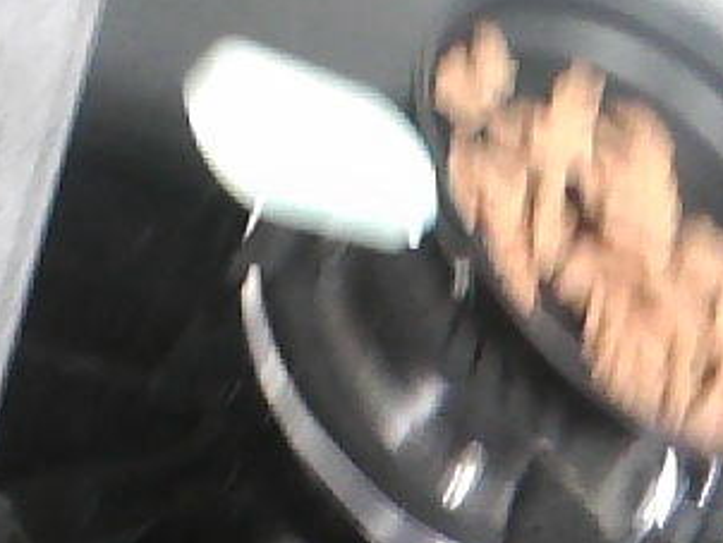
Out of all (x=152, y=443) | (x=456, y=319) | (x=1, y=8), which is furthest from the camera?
(x=1, y=8)

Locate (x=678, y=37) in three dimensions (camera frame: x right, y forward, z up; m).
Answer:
(0.098, 0.375, 0.072)

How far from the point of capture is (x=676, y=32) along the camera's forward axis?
0.375 m

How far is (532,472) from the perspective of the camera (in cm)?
12.5

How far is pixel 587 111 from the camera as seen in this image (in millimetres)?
361

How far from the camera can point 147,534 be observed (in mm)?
296

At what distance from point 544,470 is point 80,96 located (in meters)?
0.279

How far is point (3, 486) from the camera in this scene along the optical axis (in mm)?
286

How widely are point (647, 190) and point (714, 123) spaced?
0.046 metres

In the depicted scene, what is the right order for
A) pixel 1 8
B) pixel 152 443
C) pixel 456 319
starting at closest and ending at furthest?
pixel 152 443 < pixel 456 319 < pixel 1 8

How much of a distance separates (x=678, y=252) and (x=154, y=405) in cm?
15.9

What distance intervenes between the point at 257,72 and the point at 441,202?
6.7 cm

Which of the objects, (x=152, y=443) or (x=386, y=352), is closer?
(x=152, y=443)

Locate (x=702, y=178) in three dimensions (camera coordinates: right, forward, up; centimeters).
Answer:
(10.7, 38.0, 2.9)

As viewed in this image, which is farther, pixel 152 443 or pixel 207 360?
pixel 207 360

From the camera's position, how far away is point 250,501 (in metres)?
0.316

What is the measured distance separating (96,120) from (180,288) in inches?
2.49

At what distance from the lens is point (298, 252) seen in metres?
0.330

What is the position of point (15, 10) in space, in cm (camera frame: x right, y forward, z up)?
(-11.1, 37.6, 8.4)

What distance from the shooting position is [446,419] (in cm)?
33.3

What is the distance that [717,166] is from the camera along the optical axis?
1.251 ft

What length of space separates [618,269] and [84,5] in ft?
0.641
